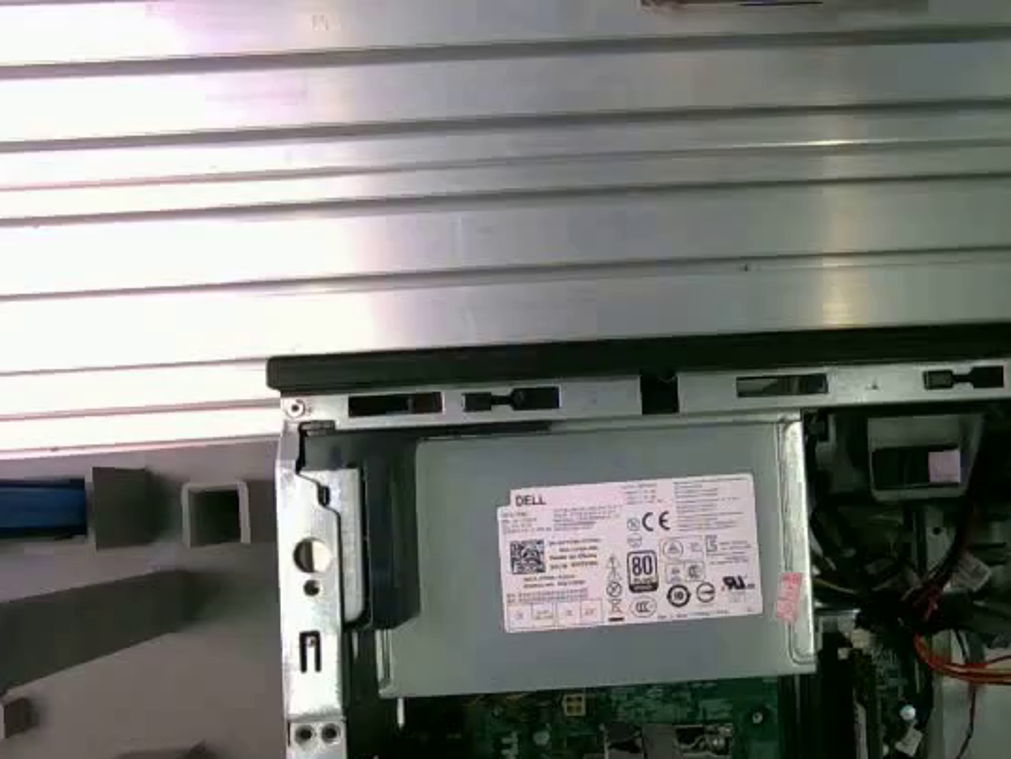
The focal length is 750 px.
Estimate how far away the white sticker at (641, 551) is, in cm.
22.2
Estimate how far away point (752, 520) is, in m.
0.22
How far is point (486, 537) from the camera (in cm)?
22.1
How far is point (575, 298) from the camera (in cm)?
38.5
